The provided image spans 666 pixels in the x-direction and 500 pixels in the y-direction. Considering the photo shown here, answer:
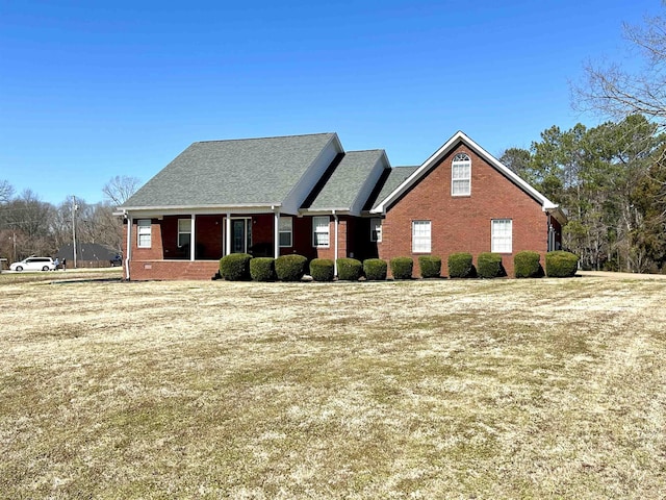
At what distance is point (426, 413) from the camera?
538 cm

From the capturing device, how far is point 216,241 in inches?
1114

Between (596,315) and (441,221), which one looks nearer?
(596,315)

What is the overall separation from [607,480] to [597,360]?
148 inches

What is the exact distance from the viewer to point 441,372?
269 inches

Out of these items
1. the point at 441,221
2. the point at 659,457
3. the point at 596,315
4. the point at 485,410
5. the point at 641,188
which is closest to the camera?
the point at 659,457

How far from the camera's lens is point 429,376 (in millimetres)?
6660

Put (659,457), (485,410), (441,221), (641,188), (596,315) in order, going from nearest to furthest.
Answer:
(659,457)
(485,410)
(596,315)
(441,221)
(641,188)

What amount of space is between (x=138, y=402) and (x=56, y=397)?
107cm

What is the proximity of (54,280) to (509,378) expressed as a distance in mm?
28329

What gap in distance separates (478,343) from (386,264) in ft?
46.8

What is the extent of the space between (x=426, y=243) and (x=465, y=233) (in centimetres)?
180

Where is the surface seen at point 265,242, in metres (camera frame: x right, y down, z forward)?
(-3.34, -0.39, 27.23)

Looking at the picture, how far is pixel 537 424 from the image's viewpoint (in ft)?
16.6

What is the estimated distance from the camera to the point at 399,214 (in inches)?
987

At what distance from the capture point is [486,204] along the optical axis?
2381 centimetres

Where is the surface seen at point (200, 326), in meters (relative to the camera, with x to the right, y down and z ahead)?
(-2.64, 1.52, 10.87)

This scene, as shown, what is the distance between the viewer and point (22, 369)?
24.5 ft

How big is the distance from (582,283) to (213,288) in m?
13.2

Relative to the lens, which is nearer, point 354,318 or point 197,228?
point 354,318

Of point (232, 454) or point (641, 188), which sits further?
point (641, 188)

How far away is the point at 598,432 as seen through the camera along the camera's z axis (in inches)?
191

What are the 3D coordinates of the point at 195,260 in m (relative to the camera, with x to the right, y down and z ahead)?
(-6.43, 0.51, 25.53)
